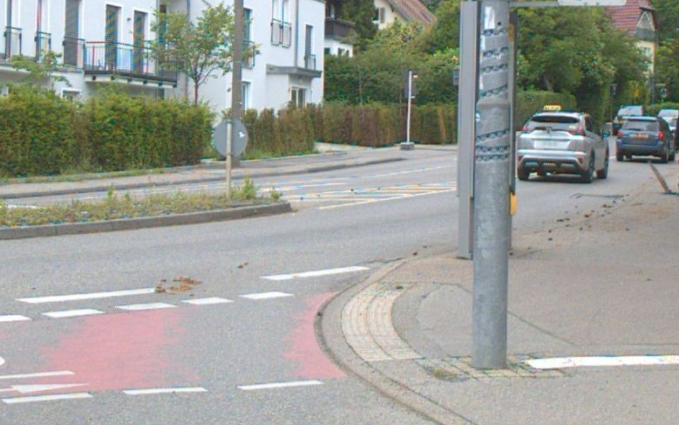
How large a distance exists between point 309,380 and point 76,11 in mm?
40882

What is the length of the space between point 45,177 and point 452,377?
1013 inches

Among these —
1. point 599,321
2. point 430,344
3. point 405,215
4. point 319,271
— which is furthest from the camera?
point 405,215

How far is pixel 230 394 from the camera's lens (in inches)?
316

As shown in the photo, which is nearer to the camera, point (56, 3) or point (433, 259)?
point (433, 259)

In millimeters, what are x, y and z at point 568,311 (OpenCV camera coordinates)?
(1821, 747, 11411)

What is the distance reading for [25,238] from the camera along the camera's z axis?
1700 cm

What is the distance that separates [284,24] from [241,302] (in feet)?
176

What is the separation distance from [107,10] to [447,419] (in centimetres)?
4403

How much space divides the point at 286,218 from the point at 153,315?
9.65 meters

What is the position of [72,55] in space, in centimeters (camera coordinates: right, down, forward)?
(-912, -510, 4745)

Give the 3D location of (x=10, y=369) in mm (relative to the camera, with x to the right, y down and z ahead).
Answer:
(-2014, 911, 8568)

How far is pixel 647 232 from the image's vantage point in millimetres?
18296

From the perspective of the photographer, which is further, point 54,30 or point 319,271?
point 54,30

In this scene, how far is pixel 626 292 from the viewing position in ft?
41.0

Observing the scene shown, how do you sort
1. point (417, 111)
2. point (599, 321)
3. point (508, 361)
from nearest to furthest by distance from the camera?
1. point (508, 361)
2. point (599, 321)
3. point (417, 111)

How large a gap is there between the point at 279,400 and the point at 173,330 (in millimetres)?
2614

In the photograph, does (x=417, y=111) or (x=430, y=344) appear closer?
(x=430, y=344)

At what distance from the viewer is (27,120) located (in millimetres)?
33078

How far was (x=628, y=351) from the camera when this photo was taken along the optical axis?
9535 mm

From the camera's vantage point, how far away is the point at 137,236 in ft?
57.4

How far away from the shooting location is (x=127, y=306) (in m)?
11.4

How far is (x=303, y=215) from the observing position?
21525 mm
